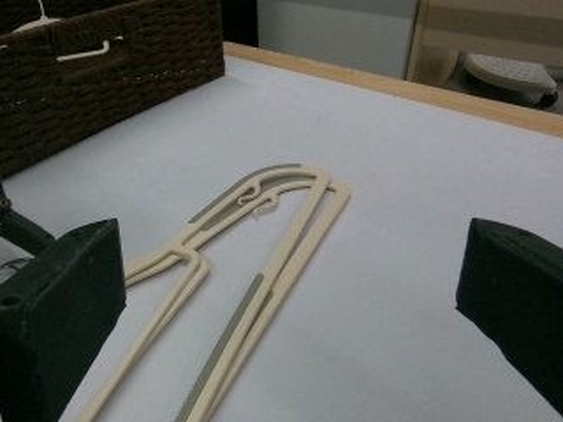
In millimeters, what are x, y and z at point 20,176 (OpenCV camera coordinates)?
(-267, -35, 372)

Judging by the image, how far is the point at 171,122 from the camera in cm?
44.6

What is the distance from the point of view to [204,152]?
15.53 inches

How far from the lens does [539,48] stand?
1228 mm

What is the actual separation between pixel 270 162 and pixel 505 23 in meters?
1.247

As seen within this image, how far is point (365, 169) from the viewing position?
0.362 metres

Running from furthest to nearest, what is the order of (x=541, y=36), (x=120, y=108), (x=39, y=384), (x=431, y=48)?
(x=431, y=48), (x=541, y=36), (x=120, y=108), (x=39, y=384)

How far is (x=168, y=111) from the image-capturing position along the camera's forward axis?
467 mm

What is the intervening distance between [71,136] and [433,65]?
1.596m

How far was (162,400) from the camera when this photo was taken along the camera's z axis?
8.10 inches

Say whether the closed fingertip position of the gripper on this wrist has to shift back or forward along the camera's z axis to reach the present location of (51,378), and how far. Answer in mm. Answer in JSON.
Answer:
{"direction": "back", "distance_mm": 50}

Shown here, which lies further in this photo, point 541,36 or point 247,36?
point 247,36

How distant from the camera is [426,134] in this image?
0.406 meters

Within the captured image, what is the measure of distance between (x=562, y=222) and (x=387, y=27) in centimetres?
131.9

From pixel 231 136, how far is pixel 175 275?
19.5 centimetres

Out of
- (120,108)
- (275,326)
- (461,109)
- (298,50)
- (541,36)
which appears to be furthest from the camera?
(298,50)

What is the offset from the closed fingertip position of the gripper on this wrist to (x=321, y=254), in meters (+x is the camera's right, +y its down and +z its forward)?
(0.027, 0.025, 0.172)

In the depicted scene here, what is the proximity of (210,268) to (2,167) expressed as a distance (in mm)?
252

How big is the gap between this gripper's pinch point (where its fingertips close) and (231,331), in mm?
141

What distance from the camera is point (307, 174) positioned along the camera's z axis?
13.76 inches

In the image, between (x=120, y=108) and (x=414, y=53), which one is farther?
(x=414, y=53)

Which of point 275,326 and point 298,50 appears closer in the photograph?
point 275,326

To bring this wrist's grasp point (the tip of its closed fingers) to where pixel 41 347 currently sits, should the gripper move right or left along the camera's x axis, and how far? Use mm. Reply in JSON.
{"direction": "left", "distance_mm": 41}

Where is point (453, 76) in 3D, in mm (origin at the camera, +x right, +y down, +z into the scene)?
(822, -648, 1889)

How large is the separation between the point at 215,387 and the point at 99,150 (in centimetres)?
30.4

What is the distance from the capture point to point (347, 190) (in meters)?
0.336

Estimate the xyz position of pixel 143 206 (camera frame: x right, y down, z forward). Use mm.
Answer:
(-123, -4, 332)
